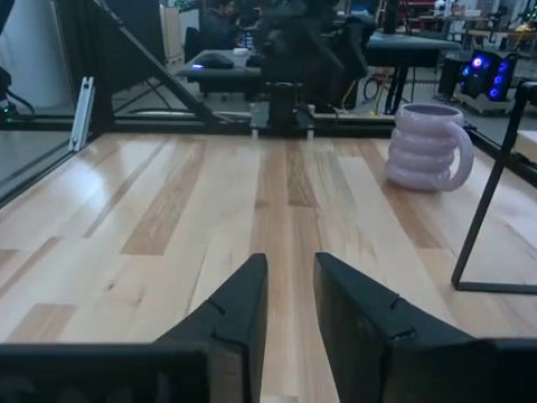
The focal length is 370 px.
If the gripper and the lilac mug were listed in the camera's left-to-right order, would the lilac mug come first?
no

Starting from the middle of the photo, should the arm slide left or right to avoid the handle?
left

